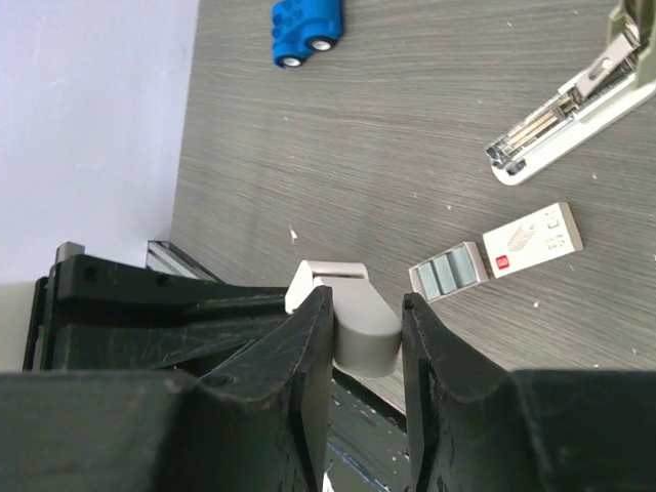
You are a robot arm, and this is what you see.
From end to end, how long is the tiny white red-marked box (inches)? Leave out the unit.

2.2

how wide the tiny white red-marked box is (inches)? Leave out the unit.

1.2

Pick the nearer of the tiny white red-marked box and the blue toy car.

tiny white red-marked box

